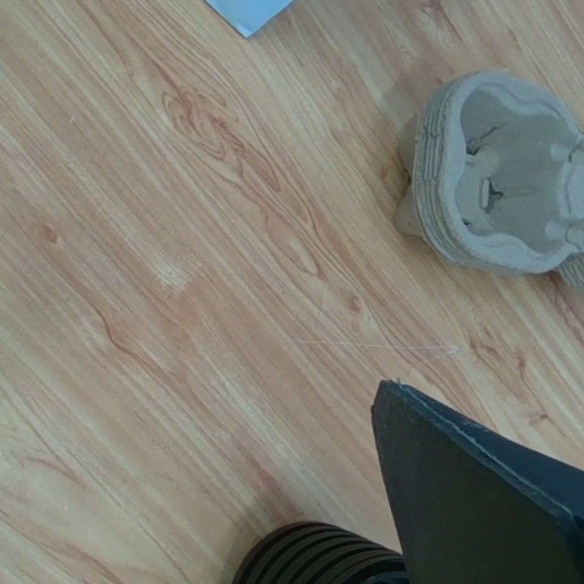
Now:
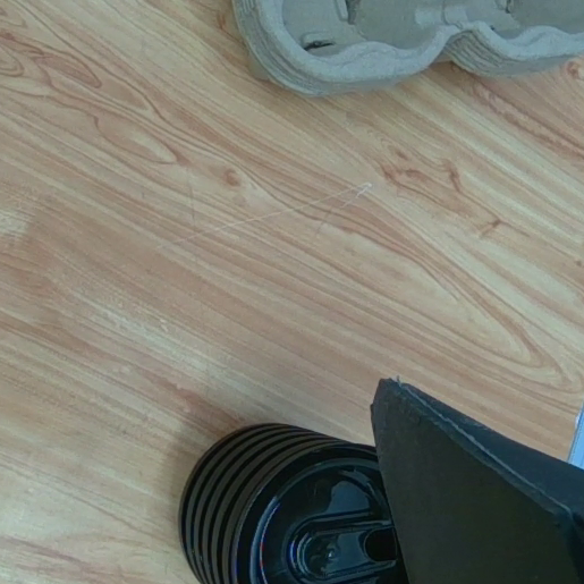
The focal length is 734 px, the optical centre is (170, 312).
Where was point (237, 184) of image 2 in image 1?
[357, 310]
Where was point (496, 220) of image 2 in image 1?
[544, 414]
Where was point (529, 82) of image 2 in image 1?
out of view
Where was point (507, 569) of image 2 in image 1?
on the gripper
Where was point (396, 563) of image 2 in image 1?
out of view
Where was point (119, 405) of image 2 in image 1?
[210, 465]
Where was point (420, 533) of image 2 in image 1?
on the gripper
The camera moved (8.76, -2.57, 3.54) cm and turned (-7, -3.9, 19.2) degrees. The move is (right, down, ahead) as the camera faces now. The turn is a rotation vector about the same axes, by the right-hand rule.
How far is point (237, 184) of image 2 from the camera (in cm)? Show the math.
In image 1: (357, 310)
Lens distortion: small
Without the rotation = (357, 310) rotated by (7, 3.9, -19.2) degrees = (386, 148)
Disparity in x = 386 - 237 = 149 px
Pixels from centre = 386 - 170 = 216 px
Depth = (focal length × move right - pixels from centre × move ahead) / disparity = (734 × 8.76 - 216 × 3.54) / 149 = (6429.84 - 764.64) / 149 = 5665.2 / 149 = 38.0 cm
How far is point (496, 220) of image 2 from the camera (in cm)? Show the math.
In image 1: (544, 414)
Lens distortion: small
Without the rotation = (544, 414) rotated by (7, 3.9, -19.2) degrees = (607, 186)
Disparity in x = 607 - 496 = 111 px
Pixels from centre = 607 - 170 = 437 px
Depth = (focal length × move right - pixels from centre × move ahead) / disparity = (734 × 8.76 - 437 × 3.54) / 111 = (6429.84 - 1546.98) / 111 = 4882.86 / 111 = 44.0 cm
